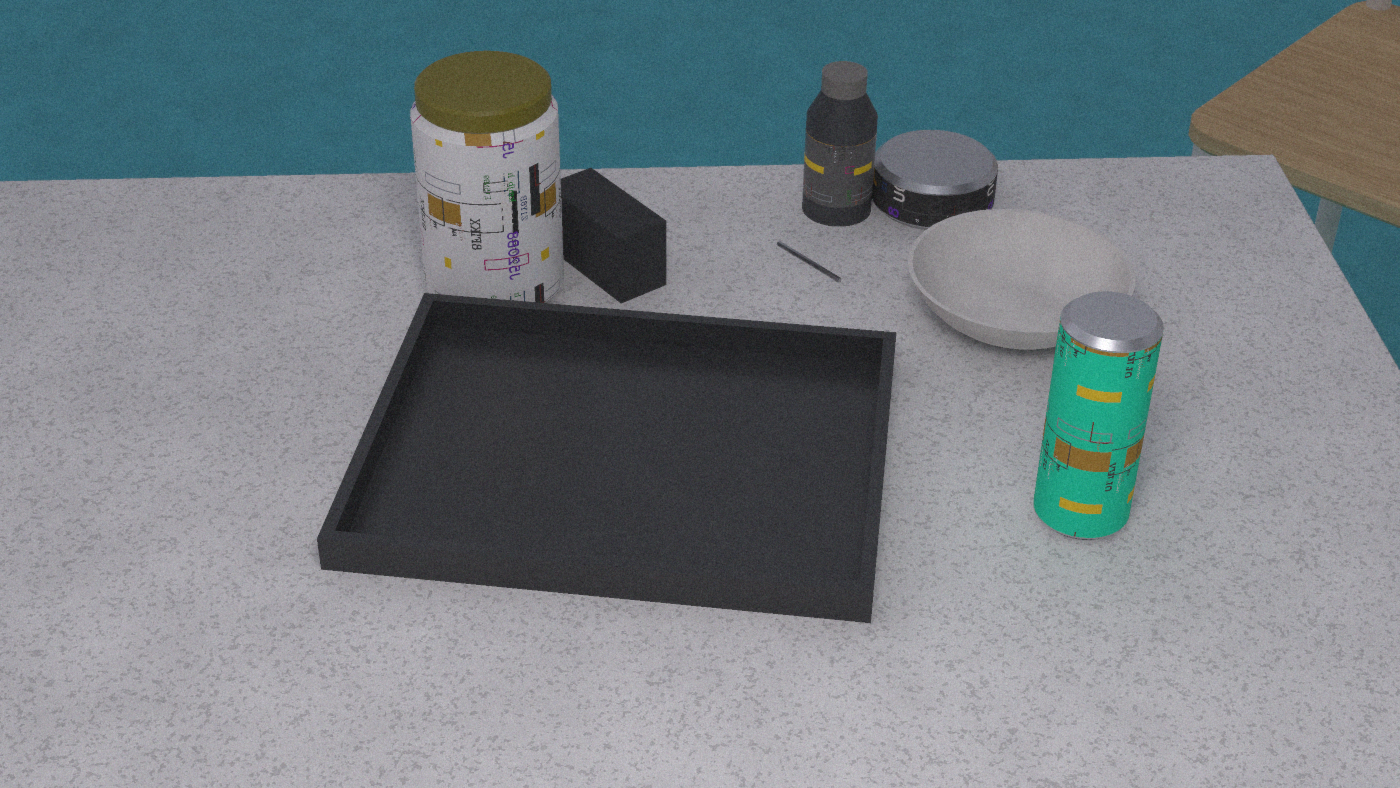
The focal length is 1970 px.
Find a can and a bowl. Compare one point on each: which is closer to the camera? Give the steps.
Can: at (1096, 414), depth ≈ 102.9 cm
Bowl: at (1013, 273), depth ≈ 128.8 cm
Depths: 102.9 < 128.8
Closer: can
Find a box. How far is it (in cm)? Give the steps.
Position in the image: (612, 236)
Edge pixels: (561, 198), (666, 279)
Size in the image = √((666 - 561)² + (279 - 198)²) = 133 px
True size ≈ 8.6 cm
Depth = focal length × true size / size in the image = 1970 × 8.6 / 133 = 127.4 cm
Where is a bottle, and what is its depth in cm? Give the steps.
Position in the image: (840, 148)
Edge pixels: (835, 226), (845, 61)
Size in the image = √((845 - 835)² + (226 - 61)²) = 165 px
True size ≈ 11.2 cm
Depth = focal length × true size / size in the image = 1970 × 11.2 / 165 = 133.7 cm
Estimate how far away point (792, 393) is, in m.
1.19
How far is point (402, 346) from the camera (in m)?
1.19
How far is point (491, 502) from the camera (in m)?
1.10
